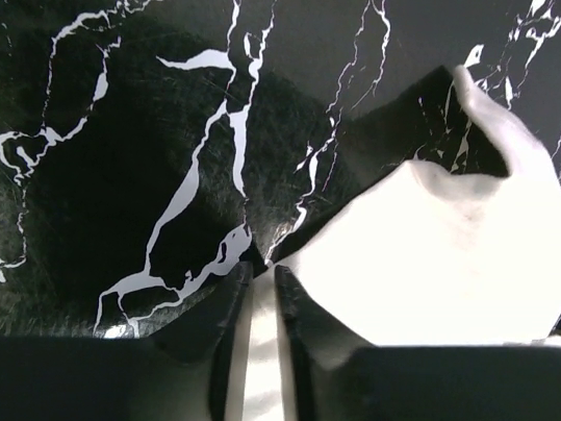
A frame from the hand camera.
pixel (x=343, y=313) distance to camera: 17.7 cm
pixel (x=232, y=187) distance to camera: 14.0 cm
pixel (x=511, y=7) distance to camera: 18.3 cm
